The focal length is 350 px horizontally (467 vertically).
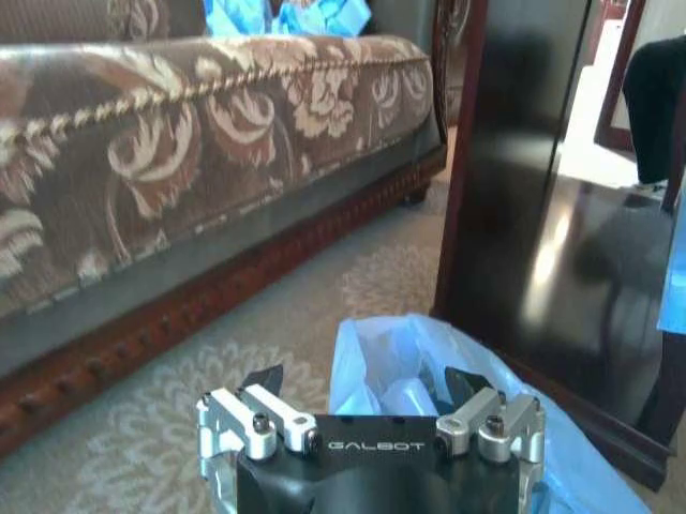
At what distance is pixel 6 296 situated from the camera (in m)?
0.402

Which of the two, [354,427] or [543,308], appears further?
[543,308]

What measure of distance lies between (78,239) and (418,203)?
118.4cm

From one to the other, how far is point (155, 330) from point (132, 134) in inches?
11.03

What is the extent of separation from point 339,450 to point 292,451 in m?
0.018

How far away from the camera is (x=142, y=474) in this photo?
1.881 feet

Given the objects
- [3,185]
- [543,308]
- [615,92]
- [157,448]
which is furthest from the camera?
[615,92]

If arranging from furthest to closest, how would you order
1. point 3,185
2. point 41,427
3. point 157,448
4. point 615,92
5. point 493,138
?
point 615,92
point 493,138
point 157,448
point 41,427
point 3,185

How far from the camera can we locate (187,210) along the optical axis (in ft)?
1.794

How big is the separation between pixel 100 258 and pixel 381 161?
815 mm

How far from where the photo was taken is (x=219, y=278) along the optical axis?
0.723m

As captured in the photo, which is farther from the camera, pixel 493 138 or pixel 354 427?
pixel 493 138

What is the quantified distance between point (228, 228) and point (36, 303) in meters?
0.331

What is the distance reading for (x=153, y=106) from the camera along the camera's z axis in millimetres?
495

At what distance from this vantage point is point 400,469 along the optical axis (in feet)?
0.371

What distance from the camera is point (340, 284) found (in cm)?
100.1

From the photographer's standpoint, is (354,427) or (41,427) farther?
(41,427)

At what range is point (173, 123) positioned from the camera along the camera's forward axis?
1.690 ft

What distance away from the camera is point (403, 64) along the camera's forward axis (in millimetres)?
982

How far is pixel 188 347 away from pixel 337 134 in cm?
49.3

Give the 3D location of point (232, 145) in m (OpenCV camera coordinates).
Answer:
(-0.197, -0.146, 0.591)

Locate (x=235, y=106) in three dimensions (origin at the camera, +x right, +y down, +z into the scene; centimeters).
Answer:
(-19.1, -19.4, 58.9)

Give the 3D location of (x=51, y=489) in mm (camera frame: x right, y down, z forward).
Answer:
(-470, 274, 551)
